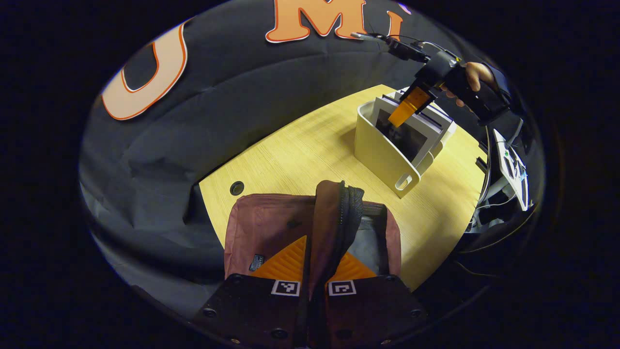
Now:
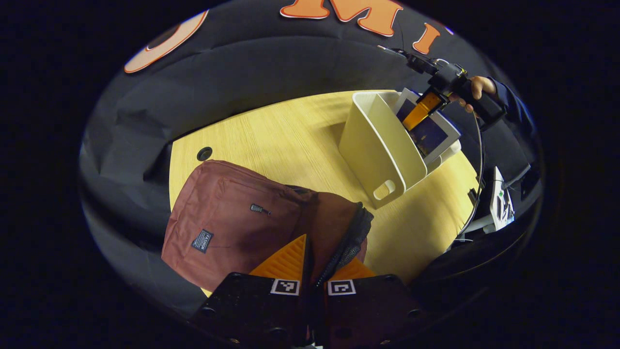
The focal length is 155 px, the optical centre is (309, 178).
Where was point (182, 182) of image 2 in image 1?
[224, 219]
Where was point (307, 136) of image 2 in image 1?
[324, 151]
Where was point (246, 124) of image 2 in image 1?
[266, 151]
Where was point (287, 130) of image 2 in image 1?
[305, 149]
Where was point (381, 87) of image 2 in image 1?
[370, 85]
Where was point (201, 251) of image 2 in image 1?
hidden
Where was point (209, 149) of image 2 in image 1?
[239, 183]
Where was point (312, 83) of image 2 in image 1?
[311, 100]
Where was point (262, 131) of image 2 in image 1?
[283, 155]
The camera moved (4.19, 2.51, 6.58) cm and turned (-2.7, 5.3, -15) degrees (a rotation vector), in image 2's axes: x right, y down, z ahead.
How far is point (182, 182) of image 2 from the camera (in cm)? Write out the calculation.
In image 1: (224, 219)
Lens distortion: too large to triangulate
Depth ≈ 36.8 cm
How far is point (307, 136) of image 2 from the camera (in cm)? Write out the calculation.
In image 1: (324, 151)
Lens distortion: too large to triangulate
Depth ≈ 47.0 cm
